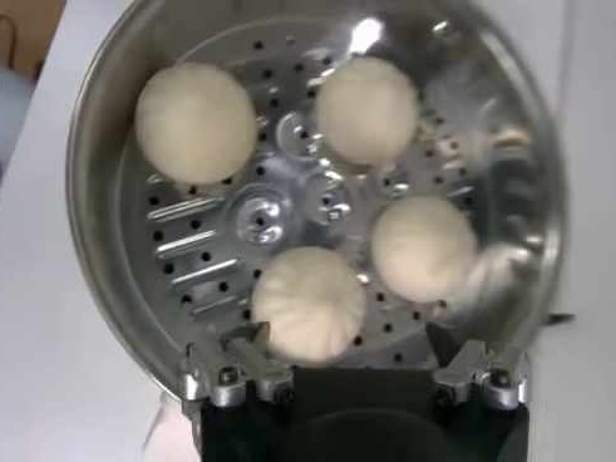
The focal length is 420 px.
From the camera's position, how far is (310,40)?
12.73 inches

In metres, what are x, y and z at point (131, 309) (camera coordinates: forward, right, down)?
(0.233, -0.097, 0.043)

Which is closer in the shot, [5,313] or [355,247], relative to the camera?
[355,247]

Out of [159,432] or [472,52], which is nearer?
[159,432]

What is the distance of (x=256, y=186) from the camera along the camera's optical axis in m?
0.297

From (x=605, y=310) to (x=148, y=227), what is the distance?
0.561m

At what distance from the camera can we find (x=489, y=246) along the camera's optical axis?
0.316 metres

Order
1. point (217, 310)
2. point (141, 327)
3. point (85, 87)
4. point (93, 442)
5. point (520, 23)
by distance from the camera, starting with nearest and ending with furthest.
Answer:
1. point (85, 87)
2. point (141, 327)
3. point (217, 310)
4. point (93, 442)
5. point (520, 23)

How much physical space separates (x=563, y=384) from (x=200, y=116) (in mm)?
518

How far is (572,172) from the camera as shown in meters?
0.536

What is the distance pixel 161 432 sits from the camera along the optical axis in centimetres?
22.0

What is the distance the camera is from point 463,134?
0.338 metres

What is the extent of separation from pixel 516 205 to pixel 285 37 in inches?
8.52

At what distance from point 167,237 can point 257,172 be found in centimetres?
7.6

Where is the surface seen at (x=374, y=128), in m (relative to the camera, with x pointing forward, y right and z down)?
(0.294, 0.047, -0.072)

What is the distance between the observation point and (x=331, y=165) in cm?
31.3

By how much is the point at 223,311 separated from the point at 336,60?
8.22 inches

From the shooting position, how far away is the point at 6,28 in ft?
3.727

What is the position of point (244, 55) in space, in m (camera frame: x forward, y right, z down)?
(0.309, -0.047, -0.128)

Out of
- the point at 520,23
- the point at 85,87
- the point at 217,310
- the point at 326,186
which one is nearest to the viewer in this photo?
the point at 85,87

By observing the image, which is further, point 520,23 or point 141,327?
point 520,23

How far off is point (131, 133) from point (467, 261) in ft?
0.786

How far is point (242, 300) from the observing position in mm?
285
